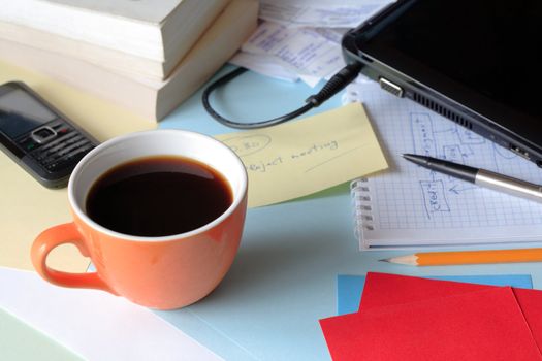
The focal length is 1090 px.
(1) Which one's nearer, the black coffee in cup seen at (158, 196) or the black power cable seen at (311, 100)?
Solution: The black coffee in cup.
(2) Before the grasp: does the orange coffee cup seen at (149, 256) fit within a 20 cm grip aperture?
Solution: Yes.
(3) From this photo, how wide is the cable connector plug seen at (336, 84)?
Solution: Roughly 1.0 cm.
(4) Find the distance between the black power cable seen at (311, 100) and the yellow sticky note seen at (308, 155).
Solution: Roughly 5.0 cm.
